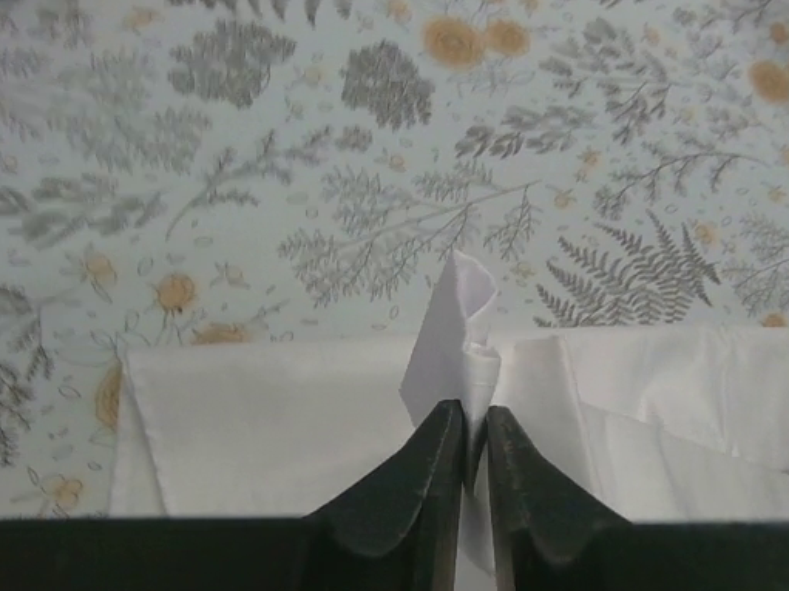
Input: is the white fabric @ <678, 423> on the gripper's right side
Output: yes
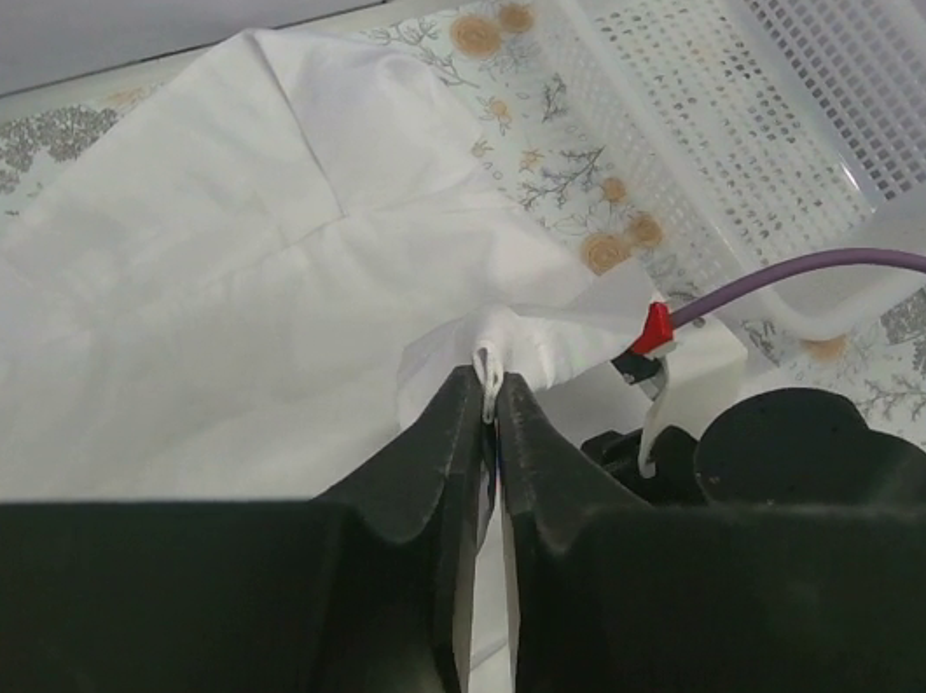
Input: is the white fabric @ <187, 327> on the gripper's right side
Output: no
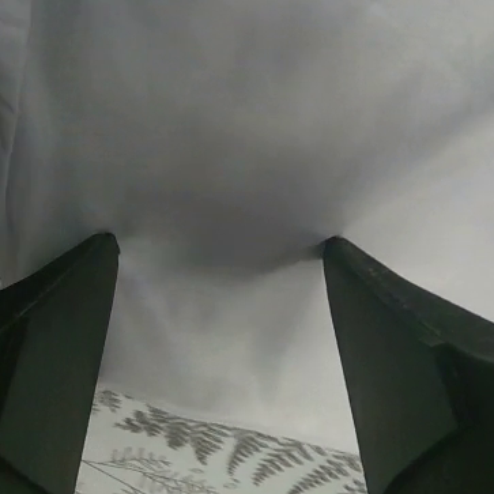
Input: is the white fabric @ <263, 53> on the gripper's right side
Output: yes
